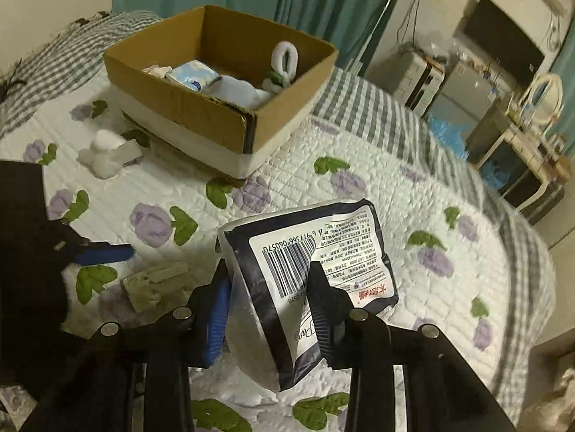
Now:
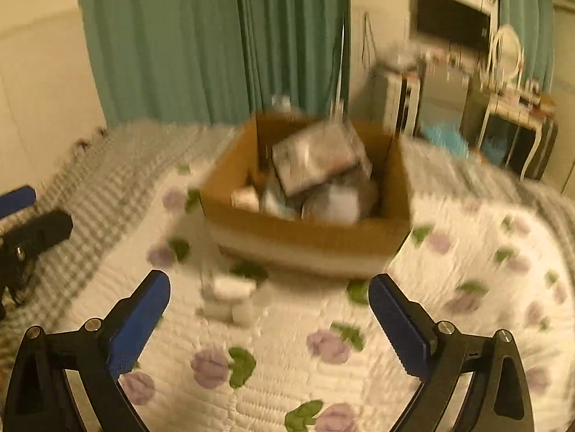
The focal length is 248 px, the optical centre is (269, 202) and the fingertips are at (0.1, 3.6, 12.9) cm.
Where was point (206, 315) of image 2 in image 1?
[81, 161]
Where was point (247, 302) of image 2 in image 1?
[107, 154]
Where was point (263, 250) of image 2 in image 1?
[141, 112]
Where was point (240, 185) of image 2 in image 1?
[165, 63]
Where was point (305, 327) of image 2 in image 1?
[145, 197]
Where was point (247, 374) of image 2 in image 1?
[75, 216]
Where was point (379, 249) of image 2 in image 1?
[231, 141]
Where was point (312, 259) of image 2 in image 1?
[177, 134]
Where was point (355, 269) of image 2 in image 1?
[212, 155]
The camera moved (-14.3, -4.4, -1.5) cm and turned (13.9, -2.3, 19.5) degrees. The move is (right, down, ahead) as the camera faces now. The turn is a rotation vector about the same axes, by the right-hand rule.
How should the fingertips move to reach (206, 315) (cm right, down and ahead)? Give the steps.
Match in image 1: (81, 161)
Lens distortion: too large to triangulate
Estimated depth: about 25.7 cm
Right of the camera: about -7.3 cm
Down from the camera: about 12.9 cm
Offset = (right, down, depth) - fingertips = (-7.3, 12.9, 25.7) - (0.1, 3.6, 12.9) = (-7.4, 9.3, 12.8) cm
Would the fingertips close on that exact spot? no
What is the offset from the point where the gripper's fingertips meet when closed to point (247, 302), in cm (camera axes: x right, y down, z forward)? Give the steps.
Match in image 1: (107, 154)
Lens distortion: too large to triangulate
Estimated depth: about 24.9 cm
Right of the camera: about -2.4 cm
Down from the camera: about 10.7 cm
Offset = (right, down, depth) - fingertips = (-2.4, 10.7, 24.9) - (0.1, 3.6, 12.9) = (-2.5, 7.1, 12.0) cm
Would the fingertips close on that exact spot? no
